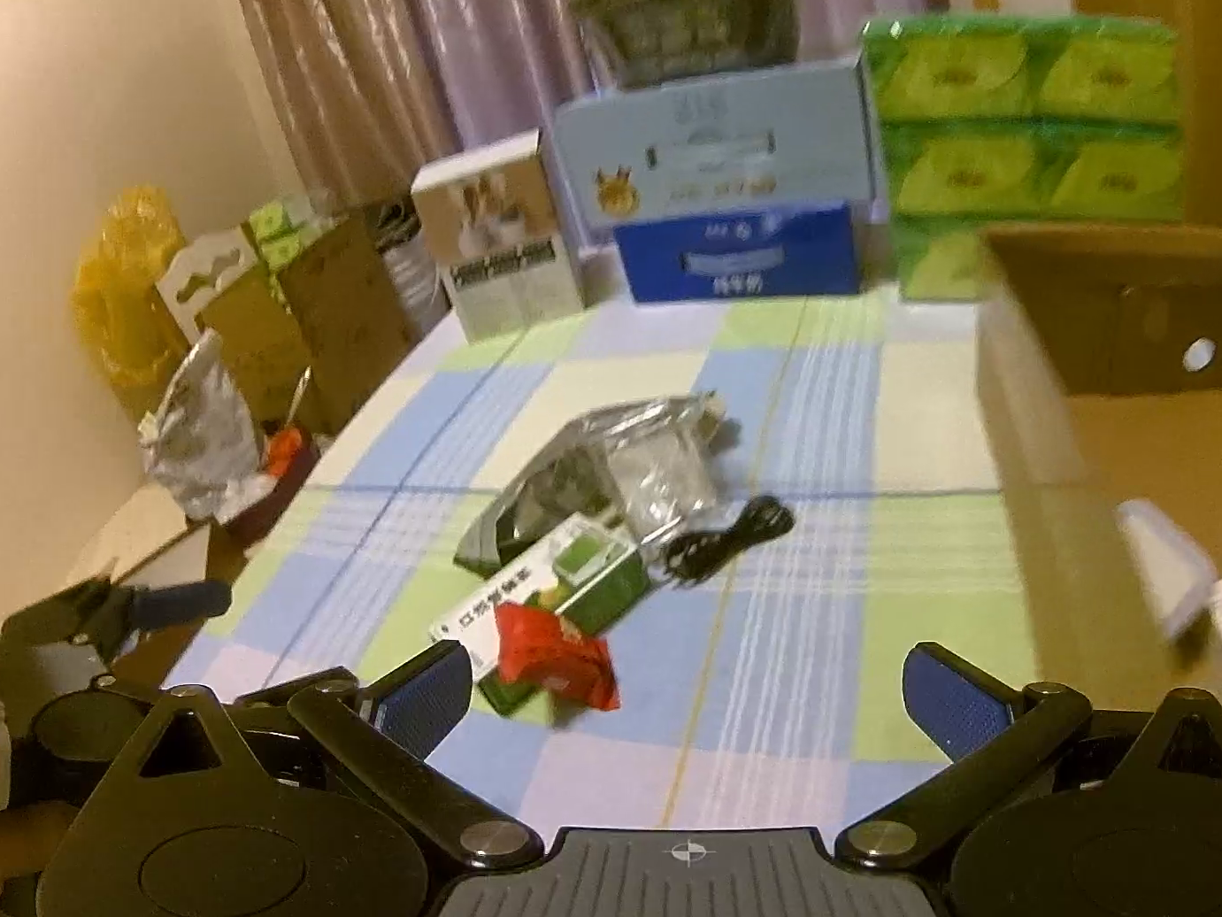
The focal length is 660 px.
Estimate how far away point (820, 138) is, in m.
0.49
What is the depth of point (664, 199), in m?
0.56
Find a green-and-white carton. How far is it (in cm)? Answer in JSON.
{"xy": [557, 603], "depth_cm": 33.6}
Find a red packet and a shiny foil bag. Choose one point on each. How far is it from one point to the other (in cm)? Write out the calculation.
Red packet: at (557, 660), depth ≈ 29.4 cm
Shiny foil bag: at (602, 461), depth ≈ 39.4 cm
Difference across the image ≈ 9.6 cm
Depth difference = 39.4 - 29.4 = 10.0 cm
Distance = √(difference across the image² + depth difference²) = √(9.6² + 10.0²) = 13.9 cm
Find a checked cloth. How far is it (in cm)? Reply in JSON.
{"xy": [779, 629], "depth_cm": 33.3}
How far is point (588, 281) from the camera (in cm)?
72.7
